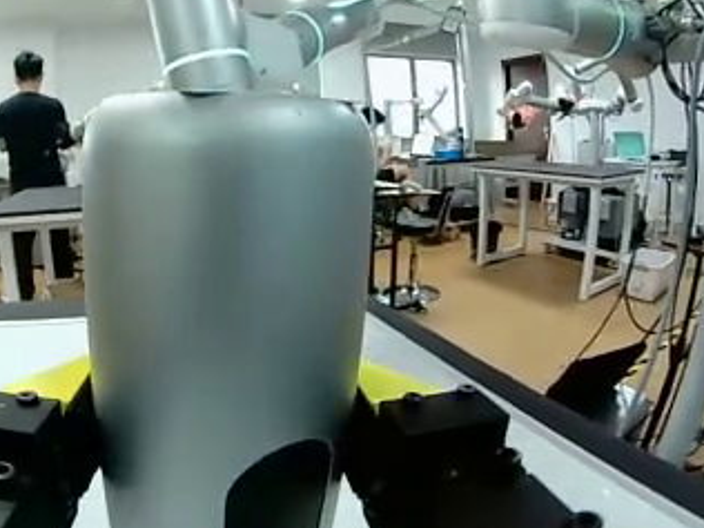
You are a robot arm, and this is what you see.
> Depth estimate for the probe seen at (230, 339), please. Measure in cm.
~7.4 cm
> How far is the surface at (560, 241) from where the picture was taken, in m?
~3.555 m
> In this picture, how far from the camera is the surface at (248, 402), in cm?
~7.8 cm
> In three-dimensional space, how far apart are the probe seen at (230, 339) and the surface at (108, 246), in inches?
~1.0 in
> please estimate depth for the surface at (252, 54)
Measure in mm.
~495 mm
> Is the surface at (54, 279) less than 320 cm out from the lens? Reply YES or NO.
YES
